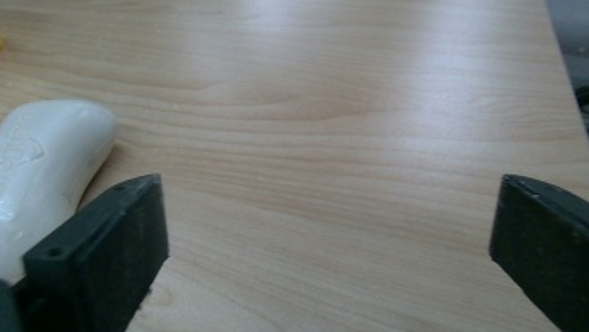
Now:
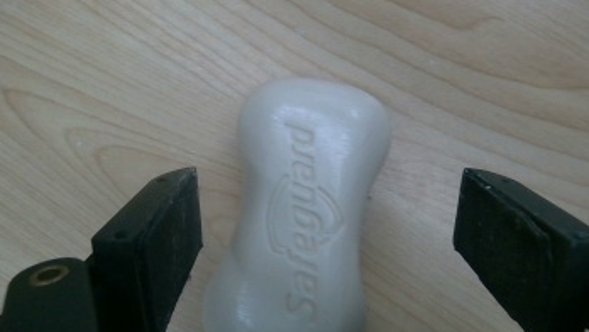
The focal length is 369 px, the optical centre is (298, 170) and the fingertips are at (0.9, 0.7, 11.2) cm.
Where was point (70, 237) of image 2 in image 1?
out of view
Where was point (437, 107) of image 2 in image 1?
[177, 126]
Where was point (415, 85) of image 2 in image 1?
[161, 118]
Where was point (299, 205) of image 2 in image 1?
[8, 148]
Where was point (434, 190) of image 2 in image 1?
[174, 170]
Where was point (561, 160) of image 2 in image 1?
[269, 136]
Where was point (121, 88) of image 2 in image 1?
out of view
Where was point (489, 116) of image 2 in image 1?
[215, 124]
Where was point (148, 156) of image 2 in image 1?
out of view
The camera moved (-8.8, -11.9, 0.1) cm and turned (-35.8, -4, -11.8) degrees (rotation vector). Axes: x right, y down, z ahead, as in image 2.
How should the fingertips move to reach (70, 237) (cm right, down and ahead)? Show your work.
Same point in image 1: out of view, so can't triangulate
Estimated depth ≈ 13.6 cm
Right of the camera = (x - centre x) · depth / focal length = (70 - 298) · 13.6 / 369 = -8.4 cm
Down from the camera = (y - centre y) · depth / focal length = (237 - 170) · 13.6 / 369 = 2.5 cm
Offset = (right, down, depth) - fingertips = (-8.4, 2.5, 13.6) - (0.9, 0.7, 11.2) = (-9.3, 1.8, 2.4) cm
Is that point where the fingertips would close? no
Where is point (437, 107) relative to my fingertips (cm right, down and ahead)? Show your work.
Same point in image 1: (177, 126)
Lens distortion: small
Corrected for the turn = (177, 126) rotated by (35.8, 4, 11.8) degrees = (212, -197)
Disparity in y = -197 - 107 = -304 px
Pixels from centre = -197 - 170 = -367 px
Depth = (focal length · move down - pixels from centre · move ahead) / disparity = (369 · (-11.9) - (-367) · 0.1) / (-304) = (-4391.1 - (-36.7)) / (-304) = -4354.4 / (-304) = 14.3 cm
Right of the camera = (x - centre x) · depth / focal length = (437 - 298) · 14.3 / 369 = 5.4 cm
Down from the camera = (y - centre y) · depth / focal length = (107 - 170) · 14.3 / 369 = -2.4 cm
Offset = (right, down, depth) - fingertips = (5.4, -2.4, 14.3) - (0.9, 0.7, 11.2) = (4.5, -3.1, 3.1) cm
Is that point where the fingertips would close? no
